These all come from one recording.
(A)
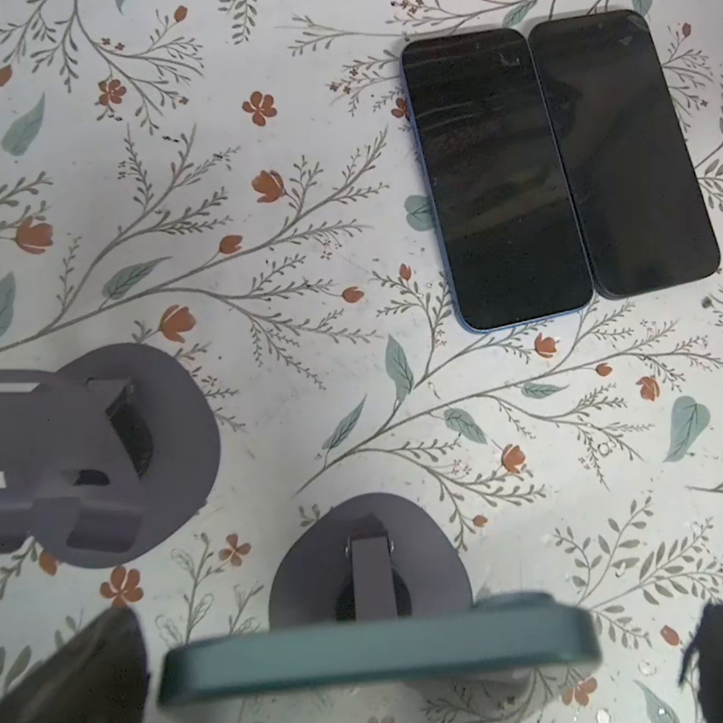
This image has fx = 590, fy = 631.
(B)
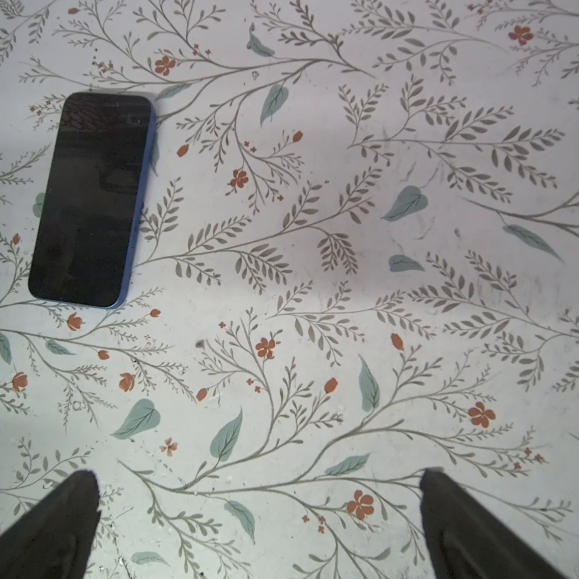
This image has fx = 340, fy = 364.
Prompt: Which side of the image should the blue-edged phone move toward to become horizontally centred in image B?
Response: right

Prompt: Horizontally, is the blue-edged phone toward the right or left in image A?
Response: right

